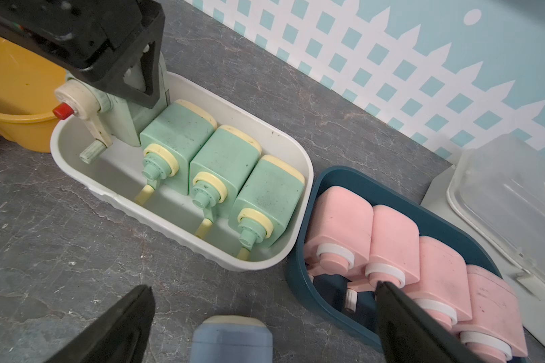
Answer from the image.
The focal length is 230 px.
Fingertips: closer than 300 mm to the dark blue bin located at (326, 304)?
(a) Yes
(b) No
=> a
